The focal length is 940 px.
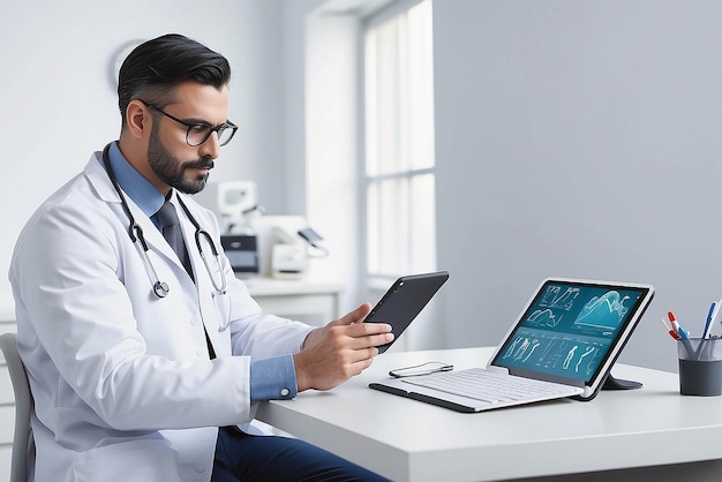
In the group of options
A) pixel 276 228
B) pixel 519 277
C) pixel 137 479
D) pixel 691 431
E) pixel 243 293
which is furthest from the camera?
pixel 276 228

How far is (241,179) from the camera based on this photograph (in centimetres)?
455

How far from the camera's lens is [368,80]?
14.3 ft

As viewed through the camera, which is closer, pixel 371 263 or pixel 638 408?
pixel 638 408

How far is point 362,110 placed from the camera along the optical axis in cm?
439

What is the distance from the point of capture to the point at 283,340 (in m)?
1.82

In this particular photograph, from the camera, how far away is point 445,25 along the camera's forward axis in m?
3.28

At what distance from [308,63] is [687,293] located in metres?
2.57

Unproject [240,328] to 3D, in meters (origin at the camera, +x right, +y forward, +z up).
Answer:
(-0.25, 1.93, -0.18)

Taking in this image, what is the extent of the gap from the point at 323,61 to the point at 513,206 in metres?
1.76

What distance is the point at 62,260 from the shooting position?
150 cm

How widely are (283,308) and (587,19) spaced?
5.19ft

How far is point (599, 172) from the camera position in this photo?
97.0 inches

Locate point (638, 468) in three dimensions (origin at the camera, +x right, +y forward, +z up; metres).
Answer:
(0.42, 1.42, -0.34)

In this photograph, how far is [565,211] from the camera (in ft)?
8.59

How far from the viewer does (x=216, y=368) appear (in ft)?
4.71

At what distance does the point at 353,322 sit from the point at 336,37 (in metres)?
2.92

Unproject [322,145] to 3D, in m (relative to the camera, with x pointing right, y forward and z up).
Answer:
(-0.18, 4.35, 0.44)

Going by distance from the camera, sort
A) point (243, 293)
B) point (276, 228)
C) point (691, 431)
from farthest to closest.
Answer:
point (276, 228)
point (243, 293)
point (691, 431)

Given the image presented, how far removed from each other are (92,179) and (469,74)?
1719mm

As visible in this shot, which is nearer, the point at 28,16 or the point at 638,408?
the point at 638,408

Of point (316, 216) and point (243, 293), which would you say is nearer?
point (243, 293)

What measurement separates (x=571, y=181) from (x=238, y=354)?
44.7 inches
